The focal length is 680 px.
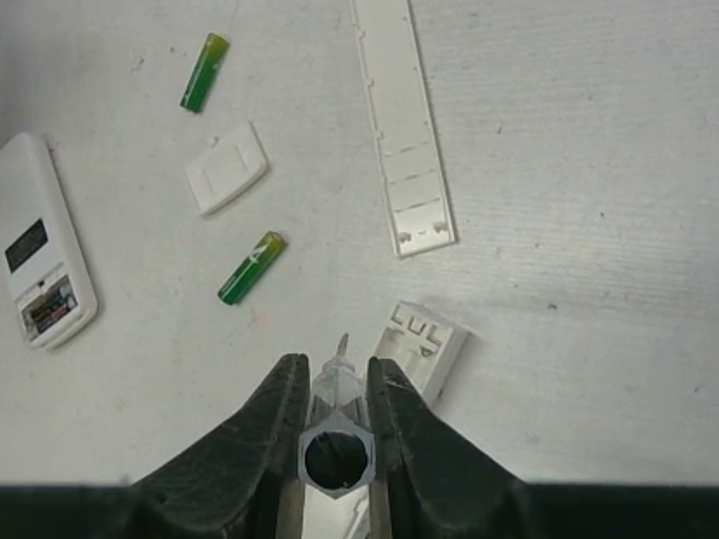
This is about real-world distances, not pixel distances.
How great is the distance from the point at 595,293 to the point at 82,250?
0.29 metres

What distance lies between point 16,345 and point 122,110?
16.1 cm

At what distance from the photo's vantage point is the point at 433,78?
1.027ft

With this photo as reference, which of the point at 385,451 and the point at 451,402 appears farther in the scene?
the point at 451,402

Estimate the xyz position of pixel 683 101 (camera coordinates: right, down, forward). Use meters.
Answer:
(0.124, -0.064, 0.263)

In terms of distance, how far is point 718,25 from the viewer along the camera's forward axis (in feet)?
0.86

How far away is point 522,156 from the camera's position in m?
0.29

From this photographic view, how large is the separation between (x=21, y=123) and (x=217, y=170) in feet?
0.57

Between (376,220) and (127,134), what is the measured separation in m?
0.17

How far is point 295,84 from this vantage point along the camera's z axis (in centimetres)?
34.8

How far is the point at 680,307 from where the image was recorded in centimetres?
25.5

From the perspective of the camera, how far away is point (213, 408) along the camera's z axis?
345 mm

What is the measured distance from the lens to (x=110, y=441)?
375mm

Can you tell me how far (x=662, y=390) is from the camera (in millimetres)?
254

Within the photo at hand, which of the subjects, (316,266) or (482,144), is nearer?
(482,144)

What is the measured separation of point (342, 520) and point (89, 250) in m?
0.22

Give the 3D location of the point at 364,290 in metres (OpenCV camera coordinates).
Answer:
(0.002, 0.010, 0.315)

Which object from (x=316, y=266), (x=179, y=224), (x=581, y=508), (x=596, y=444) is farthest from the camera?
(x=179, y=224)

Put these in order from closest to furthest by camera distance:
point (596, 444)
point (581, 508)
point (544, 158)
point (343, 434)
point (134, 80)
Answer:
point (581, 508) < point (343, 434) < point (596, 444) < point (544, 158) < point (134, 80)

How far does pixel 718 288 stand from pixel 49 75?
1.324ft

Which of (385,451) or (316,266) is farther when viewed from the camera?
(316,266)

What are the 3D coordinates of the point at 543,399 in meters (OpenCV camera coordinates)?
(0.073, 0.052, 0.273)

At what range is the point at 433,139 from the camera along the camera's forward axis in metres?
0.31
